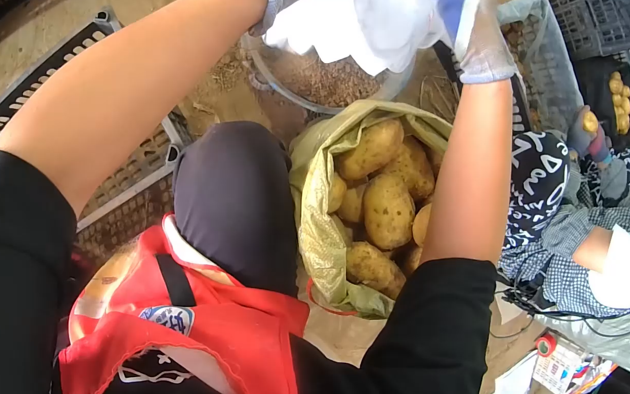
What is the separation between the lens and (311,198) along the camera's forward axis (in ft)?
1.208

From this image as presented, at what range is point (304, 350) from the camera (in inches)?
10.79

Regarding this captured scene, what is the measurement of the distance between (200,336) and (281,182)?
0.211m

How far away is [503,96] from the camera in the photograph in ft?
0.844

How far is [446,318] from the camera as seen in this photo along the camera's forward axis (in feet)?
0.810

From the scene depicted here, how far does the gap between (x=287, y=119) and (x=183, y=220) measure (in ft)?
1.486

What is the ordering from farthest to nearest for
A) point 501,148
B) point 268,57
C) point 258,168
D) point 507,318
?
point 507,318
point 268,57
point 258,168
point 501,148

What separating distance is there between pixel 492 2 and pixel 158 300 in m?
0.519

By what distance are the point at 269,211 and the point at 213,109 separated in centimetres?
46.1

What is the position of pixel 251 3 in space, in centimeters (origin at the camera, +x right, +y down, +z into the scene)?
(-4.3, -14.1, 19.6)

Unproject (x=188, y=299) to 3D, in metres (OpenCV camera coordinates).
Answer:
(-0.157, 0.135, 0.366)

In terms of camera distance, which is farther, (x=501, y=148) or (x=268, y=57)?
(x=268, y=57)

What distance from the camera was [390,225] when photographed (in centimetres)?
40.9

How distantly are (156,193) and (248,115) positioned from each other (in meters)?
0.305

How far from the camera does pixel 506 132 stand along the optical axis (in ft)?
0.896

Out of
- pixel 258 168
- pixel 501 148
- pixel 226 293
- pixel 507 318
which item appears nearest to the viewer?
pixel 501 148

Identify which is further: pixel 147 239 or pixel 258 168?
pixel 147 239

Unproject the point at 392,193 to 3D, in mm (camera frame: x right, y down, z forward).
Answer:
(104, -3, 413)

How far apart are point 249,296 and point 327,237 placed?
5.43 inches

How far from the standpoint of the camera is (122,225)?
70.8cm

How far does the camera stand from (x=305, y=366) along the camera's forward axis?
0.825 ft

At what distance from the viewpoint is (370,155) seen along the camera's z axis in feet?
1.250

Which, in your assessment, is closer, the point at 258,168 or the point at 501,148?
the point at 501,148
